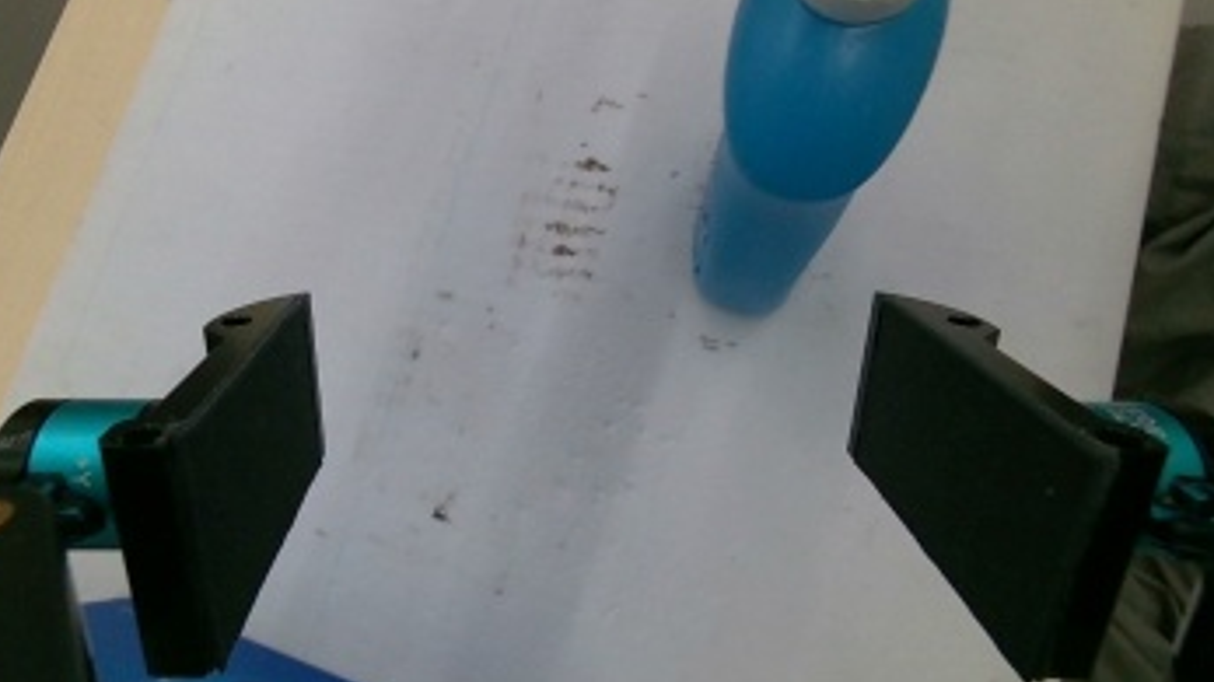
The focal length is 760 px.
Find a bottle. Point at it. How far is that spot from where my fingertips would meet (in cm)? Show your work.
Where the fingertips would meet: pixel (589, 345), depth ~ 11.2 cm
Bottle: pixel (844, 8), depth ~ 17.5 cm
Ahead = object depth - fingertip depth = 17.5 - 11.2 = 6.3 cm
Right of the fingertips ~ 6.5 cm
Down from the fingertips ~ -7.7 cm
Total distance = sqrt(ahead**2 + right**2 + down**2) = sqrt(6.3**2 + 6.5**2 + (-7.7)**2) = 11.9 cm
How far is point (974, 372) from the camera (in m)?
0.084
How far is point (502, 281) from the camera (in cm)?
36.5
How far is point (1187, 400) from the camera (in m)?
0.360
